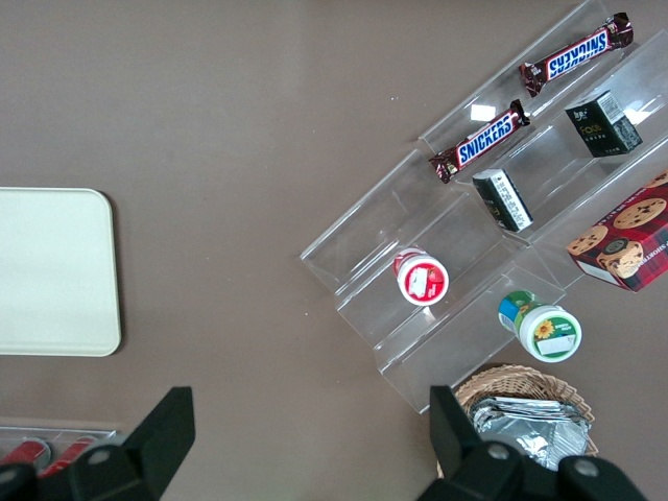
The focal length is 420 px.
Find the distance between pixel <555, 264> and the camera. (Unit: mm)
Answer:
~507 millimetres
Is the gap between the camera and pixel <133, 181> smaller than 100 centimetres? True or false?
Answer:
true
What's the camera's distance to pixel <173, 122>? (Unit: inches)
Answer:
~22.8 inches
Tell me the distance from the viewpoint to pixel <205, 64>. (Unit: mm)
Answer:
~564 millimetres
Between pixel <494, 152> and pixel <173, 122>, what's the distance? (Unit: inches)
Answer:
~17.4 inches
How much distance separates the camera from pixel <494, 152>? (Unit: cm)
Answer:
~55.8 centimetres
